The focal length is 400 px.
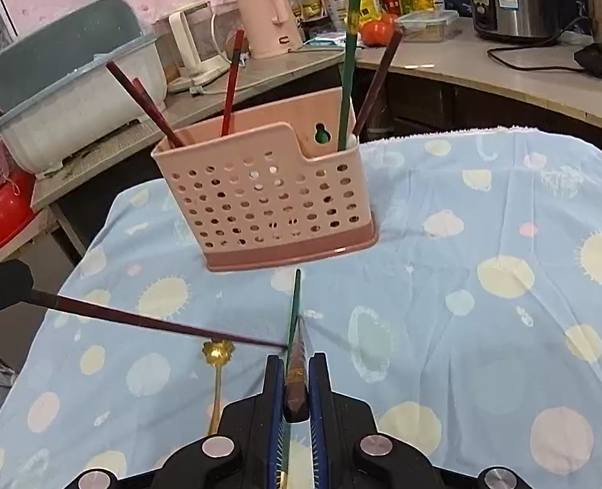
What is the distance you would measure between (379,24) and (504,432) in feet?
3.380

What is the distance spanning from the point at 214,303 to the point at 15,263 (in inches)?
10.14

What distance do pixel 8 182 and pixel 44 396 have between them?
0.695 metres

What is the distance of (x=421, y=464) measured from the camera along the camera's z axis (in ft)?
0.210

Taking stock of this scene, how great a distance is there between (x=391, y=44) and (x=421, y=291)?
0.205 meters

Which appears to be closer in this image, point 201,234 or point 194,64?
point 201,234

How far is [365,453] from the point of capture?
68mm

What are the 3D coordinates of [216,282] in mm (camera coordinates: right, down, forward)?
(-89, 40, 416)

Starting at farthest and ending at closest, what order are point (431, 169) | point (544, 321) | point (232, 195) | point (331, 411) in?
point (431, 169), point (232, 195), point (544, 321), point (331, 411)

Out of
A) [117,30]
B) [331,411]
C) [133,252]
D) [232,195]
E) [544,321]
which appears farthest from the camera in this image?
[117,30]

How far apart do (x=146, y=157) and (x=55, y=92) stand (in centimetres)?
25.4

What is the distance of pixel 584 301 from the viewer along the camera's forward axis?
268mm

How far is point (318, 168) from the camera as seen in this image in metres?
0.348

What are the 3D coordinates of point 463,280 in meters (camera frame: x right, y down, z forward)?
(0.141, 0.029, 0.327)

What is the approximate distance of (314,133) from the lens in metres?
0.388

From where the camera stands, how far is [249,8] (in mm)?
958

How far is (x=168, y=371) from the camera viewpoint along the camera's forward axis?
0.336 metres

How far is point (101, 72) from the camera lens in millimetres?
706

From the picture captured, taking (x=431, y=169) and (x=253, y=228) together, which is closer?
(x=253, y=228)

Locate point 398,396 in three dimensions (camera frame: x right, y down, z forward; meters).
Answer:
(0.070, 0.107, 0.263)

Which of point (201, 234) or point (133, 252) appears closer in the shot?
point (201, 234)

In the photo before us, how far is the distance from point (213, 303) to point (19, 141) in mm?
644

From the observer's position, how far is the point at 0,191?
2.493ft
